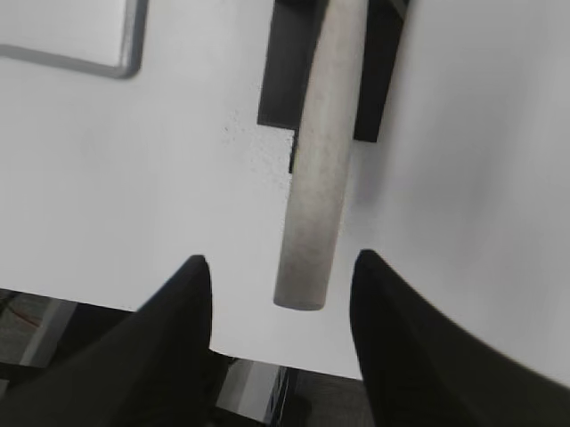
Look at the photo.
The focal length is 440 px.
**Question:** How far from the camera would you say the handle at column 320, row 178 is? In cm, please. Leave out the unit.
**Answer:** 14.1

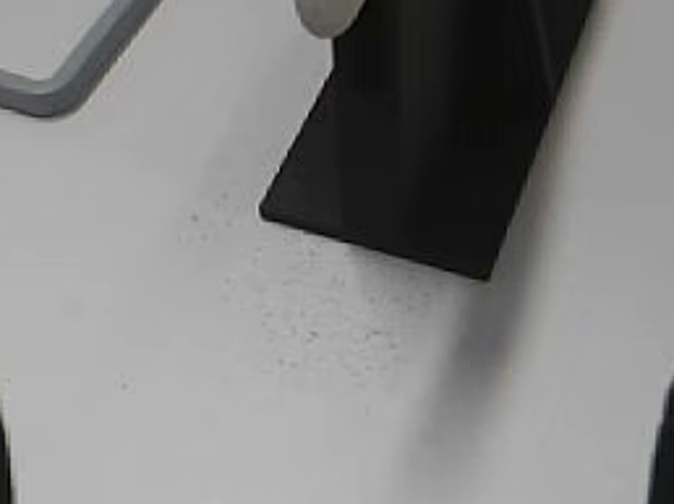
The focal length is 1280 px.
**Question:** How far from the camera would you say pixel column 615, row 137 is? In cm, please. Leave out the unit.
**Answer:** 43.1

